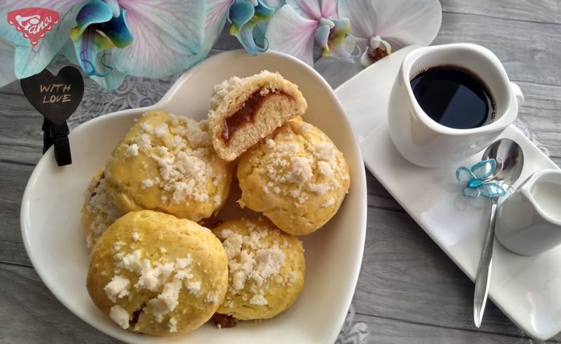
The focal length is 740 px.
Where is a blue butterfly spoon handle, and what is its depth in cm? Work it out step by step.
Position in the image: (510, 177)
Edge pixels: (476, 325), (510, 140)
Apparent span = √((510 - 476)² + (325 - 140)²) = 188 px
Actual span ≈ 12.2 cm
Depth = focal length × actual span / apparent span = 740 × 12.2 / 188 = 48.0 cm
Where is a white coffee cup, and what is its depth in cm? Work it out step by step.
Position in the image: (434, 133)
Edge pixels: (396, 146), (501, 64)
Apparent span = √((501 - 396)² + (146 - 64)²) = 133 px
Actual span ≈ 8.2 cm
Depth = focal length × actual span / apparent span = 740 × 8.2 / 133 = 45.6 cm
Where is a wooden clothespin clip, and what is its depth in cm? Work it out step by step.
Position in the image: (55, 106)
Edge pixels: (50, 71), (59, 165)
Apparent span = √((59 - 50)² + (165 - 71)²) = 94 px
Actual span ≈ 5.5 cm
Depth = focal length × actual span / apparent span = 740 × 5.5 / 94 = 43.3 cm
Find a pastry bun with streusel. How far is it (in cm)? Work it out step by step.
Position in the image: (158, 273)
Edge pixels: (89, 266), (226, 281)
Apparent span = √((226 - 89)² + (281 - 266)²) = 138 px
Actual span ≈ 7.5 cm
Depth = focal length × actual span / apparent span = 740 × 7.5 / 138 = 40.2 cm
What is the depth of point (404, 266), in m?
0.478
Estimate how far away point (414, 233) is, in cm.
48.4
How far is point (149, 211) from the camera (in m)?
0.417
